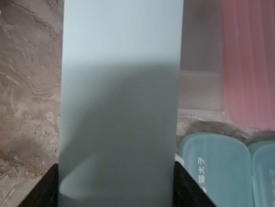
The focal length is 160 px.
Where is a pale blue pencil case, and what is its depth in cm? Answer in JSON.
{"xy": [122, 39], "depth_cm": 6.8}
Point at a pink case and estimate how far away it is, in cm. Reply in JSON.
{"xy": [258, 39], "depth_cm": 19.9}
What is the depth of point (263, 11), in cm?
20.2
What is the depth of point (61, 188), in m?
0.070
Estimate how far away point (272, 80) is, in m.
0.194
